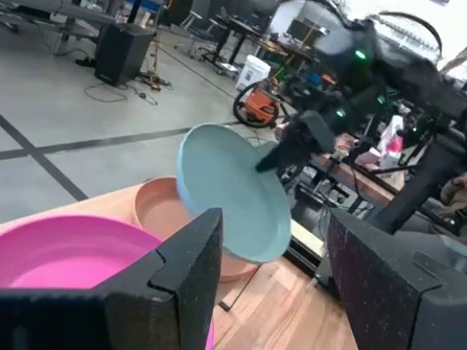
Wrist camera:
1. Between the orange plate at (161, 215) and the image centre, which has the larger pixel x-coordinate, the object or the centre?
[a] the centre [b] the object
[a]
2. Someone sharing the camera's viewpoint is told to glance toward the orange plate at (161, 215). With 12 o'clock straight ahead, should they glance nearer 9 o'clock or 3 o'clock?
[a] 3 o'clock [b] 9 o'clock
[b]
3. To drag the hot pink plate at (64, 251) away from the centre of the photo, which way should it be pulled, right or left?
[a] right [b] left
[b]
